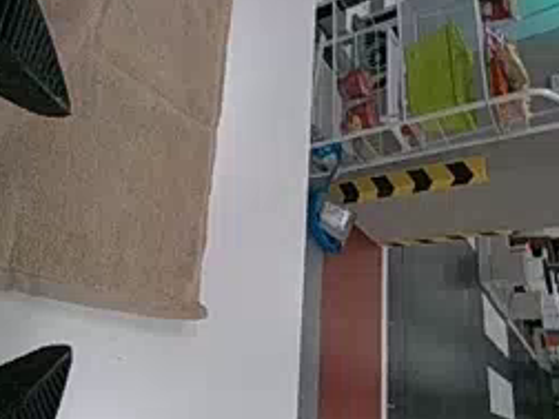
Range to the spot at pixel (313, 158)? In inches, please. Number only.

81.6

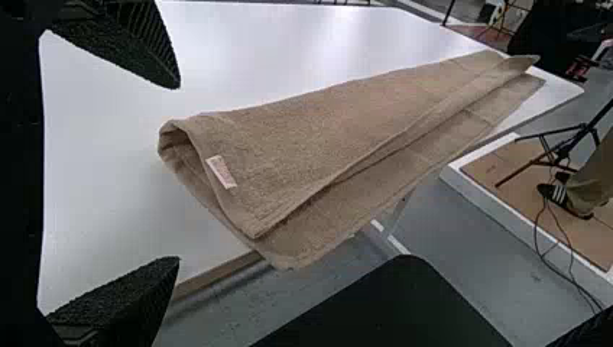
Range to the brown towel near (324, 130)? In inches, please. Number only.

13.7

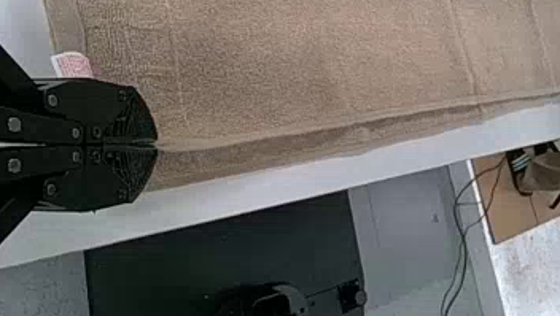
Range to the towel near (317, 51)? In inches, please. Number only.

11.8

